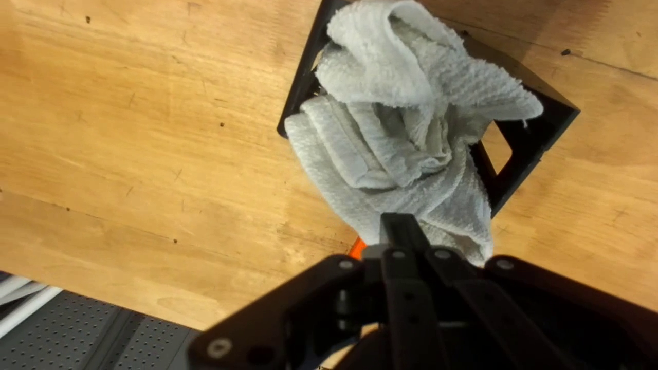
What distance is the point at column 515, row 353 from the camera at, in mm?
76 millimeters.

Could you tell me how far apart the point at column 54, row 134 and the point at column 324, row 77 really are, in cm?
36.5 centimeters.

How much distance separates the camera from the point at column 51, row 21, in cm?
34.1 centimeters.

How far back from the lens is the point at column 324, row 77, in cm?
18.2 centimeters.

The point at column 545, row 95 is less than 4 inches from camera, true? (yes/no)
No.

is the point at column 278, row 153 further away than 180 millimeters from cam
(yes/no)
Yes.

